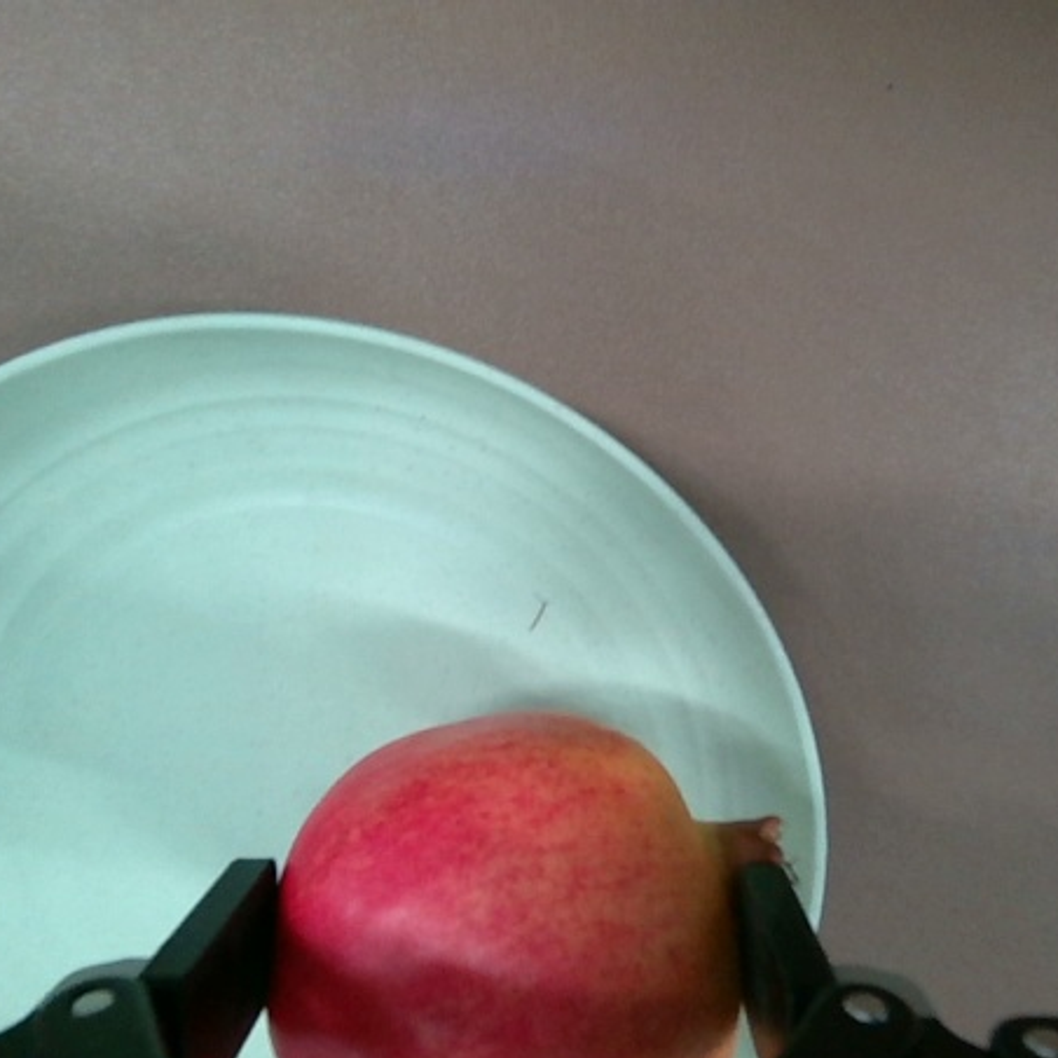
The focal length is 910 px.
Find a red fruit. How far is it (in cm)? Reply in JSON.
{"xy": [509, 918], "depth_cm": 11.9}
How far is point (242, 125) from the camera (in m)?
0.183
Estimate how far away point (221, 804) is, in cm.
20.9
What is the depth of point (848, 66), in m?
0.179
